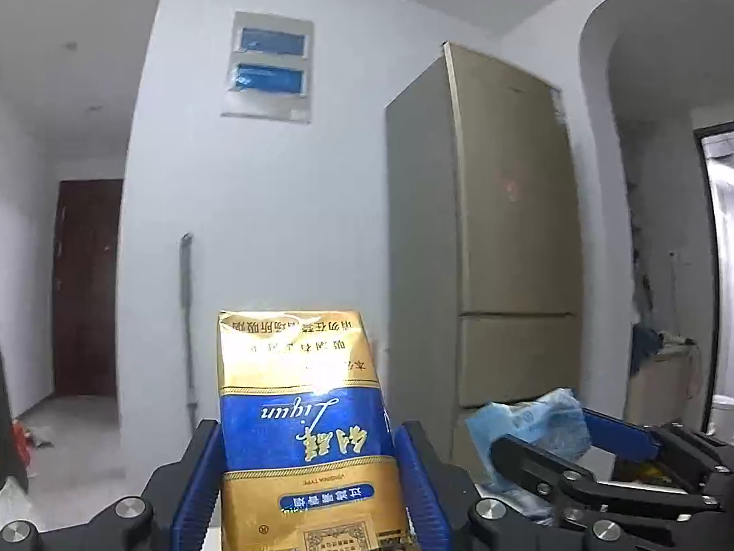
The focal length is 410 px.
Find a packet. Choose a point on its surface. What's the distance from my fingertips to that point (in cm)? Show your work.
Where the fingertips would meet: at (309, 430), depth ≈ 13.1 cm
Packet: at (312, 473), depth ≈ 10.7 cm
Ahead = object depth - fingertip depth = 10.7 - 13.1 = -2.4 cm
Right of the fingertips ≈ 0.1 cm
Down from the fingertips ≈ 0.6 cm
Total distance = √(ahead² + right² + down²) = √((-2.4)² + 0.1² + 0.6²) = 2.5 cm
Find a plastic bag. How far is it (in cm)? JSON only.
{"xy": [10, 503], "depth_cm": 28.9}
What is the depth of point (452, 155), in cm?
102.1
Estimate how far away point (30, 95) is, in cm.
210.3
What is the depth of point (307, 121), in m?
1.38
